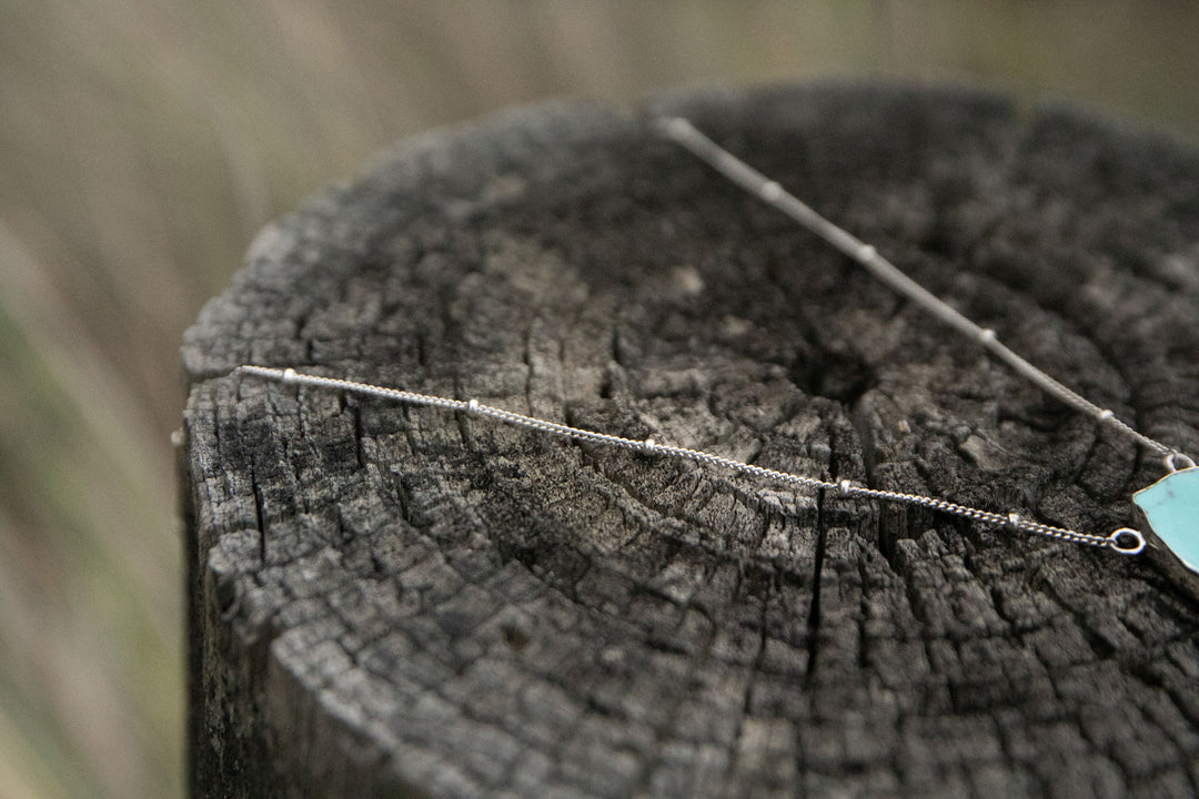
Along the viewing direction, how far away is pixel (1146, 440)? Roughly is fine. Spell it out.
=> Seventeen centimetres.
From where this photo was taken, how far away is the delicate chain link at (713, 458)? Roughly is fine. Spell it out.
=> Seventeen centimetres.
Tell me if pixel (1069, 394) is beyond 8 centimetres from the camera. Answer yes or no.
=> Yes.
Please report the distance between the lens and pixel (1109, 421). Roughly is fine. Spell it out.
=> Seventeen centimetres.
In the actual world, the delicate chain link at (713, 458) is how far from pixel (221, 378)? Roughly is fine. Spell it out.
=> Six centimetres.
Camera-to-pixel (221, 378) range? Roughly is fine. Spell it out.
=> Seventeen centimetres.
